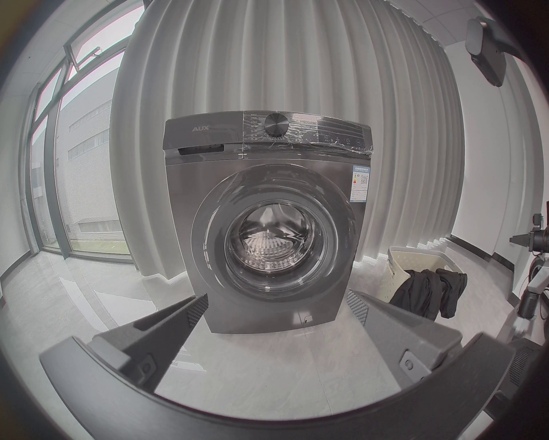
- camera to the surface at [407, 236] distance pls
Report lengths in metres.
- Roughly 1.103 m from the viewpoint.
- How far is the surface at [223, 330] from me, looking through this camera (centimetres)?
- That's 55.1 cm.
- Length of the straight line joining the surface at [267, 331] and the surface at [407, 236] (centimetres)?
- Roughly 143.3 cm in a straight line.
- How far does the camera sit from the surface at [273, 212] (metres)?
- Estimated at 0.432 m.
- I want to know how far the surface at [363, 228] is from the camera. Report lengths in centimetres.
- 99.0 cm from the camera.
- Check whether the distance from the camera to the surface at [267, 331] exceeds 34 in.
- no
